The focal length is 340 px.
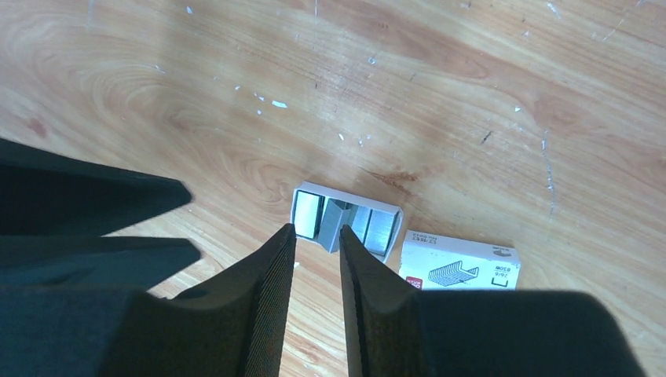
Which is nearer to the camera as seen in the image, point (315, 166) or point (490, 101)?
point (490, 101)

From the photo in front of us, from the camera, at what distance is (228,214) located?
0.218m

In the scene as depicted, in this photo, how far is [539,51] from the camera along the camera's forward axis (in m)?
0.140

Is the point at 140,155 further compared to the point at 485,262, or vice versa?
the point at 140,155

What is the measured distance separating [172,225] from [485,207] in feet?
0.660

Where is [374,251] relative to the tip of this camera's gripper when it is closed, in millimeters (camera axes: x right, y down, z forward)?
(29, 15, 30)

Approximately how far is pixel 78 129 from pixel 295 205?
17.4 centimetres

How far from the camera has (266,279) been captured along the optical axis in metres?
0.087

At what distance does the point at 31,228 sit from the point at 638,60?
0.240 m

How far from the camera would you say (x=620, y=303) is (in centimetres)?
16.2

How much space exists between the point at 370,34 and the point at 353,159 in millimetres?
62

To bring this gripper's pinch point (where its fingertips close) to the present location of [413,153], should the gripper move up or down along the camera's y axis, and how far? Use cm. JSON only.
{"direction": "up", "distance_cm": 3.6}

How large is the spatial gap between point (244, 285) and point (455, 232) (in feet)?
0.420

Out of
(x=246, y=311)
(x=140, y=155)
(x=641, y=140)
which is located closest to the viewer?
(x=246, y=311)

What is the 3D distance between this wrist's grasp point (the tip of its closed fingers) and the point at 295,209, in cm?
4.0

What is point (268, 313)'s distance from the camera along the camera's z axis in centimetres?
9.0

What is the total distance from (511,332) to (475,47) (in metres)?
0.145

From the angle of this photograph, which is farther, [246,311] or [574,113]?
[574,113]

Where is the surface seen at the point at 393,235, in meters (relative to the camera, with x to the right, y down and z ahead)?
(0.033, 0.025, 0.175)

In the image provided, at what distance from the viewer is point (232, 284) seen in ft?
0.265

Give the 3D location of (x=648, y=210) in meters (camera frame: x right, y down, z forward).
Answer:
(0.139, 0.010, 0.146)

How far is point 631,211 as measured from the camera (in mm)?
148

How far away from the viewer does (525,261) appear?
17.0 centimetres

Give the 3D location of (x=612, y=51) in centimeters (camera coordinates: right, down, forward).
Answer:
(11.2, -5.3, 13.2)

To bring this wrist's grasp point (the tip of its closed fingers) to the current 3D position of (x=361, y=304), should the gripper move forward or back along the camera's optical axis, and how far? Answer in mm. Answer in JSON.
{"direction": "back", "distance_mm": 85}

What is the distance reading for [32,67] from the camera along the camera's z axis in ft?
0.755

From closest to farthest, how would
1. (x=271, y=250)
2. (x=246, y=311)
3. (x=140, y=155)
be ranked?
(x=246, y=311) → (x=271, y=250) → (x=140, y=155)
